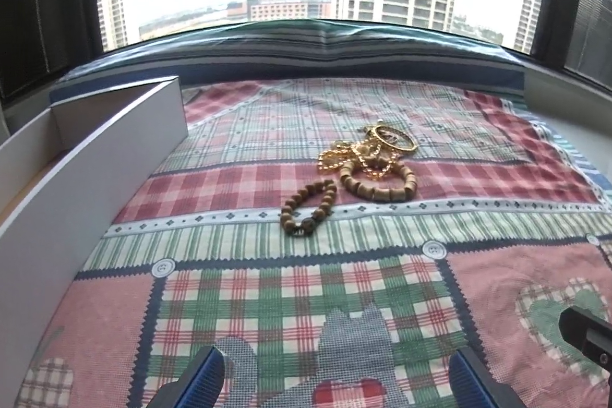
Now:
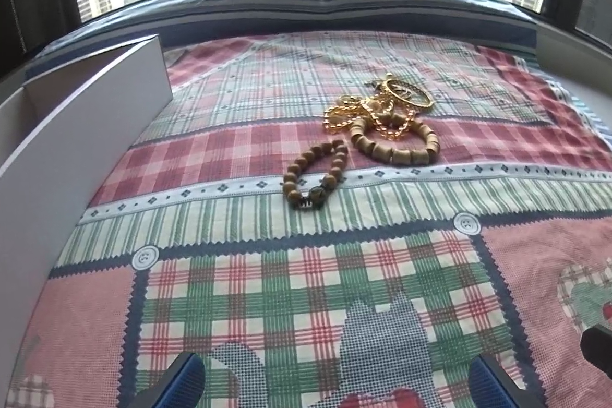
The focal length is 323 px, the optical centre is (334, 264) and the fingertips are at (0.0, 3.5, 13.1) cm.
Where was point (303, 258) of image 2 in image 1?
[293, 274]
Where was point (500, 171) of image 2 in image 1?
[471, 206]
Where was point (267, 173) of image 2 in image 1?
[268, 206]
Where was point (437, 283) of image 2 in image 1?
[403, 296]
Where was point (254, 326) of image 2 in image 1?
[250, 324]
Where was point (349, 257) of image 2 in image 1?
[331, 274]
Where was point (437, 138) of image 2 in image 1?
[415, 178]
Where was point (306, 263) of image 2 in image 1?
[295, 278]
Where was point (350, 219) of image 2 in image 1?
[334, 245]
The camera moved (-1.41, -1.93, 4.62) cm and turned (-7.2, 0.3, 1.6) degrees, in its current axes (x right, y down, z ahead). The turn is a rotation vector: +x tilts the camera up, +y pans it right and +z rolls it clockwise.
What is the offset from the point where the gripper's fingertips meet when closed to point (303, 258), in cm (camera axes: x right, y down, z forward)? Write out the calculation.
In image 1: (293, 274)
Lens distortion: small
With the camera's turn undone = (293, 274) rotated by (7.2, -0.3, -1.6) degrees = (291, 234)
Shift in y = 234 − 258 = -24 px
Pixels from centre = 234 − 264 = -30 px
Depth = (focal length × move down − pixels from centre × move ahead) / shift = (323 × (-1.93) − (-30) × 4.62) / (-24) = (-623.39 − (-138.6)) / (-24) = -484.79 / (-24) = 20.2 cm
Right of the camera = (x − centre x) × depth / focal length = (303 − 334) × 20.2 / 323 = -1.9 cm
Down from the camera = (y − centre y) × depth / focal length = (258 − 264) × 20.2 / 323 = -0.4 cm
From the fingertips = (right, down, depth) − fingertips = (-1.9, -0.4, 20.2) − (0.0, 3.5, 13.1) = (-1.9, -3.9, 7.1) cm
Would closing now pinch that exact spot? no
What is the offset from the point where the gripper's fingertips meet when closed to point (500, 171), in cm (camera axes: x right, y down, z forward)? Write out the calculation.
In image 1: (471, 206)
Lens distortion: too large to triangulate
Depth ≈ 27.0 cm
Right of the camera ≈ 15.9 cm
Down from the camera ≈ -8.9 cm
From the fingertips = (right, down, depth) − fingertips = (15.9, -8.9, 27.0) − (0.0, 3.5, 13.1) = (15.9, -12.4, 13.9) cm
Would closing now pinch that exact spot? no
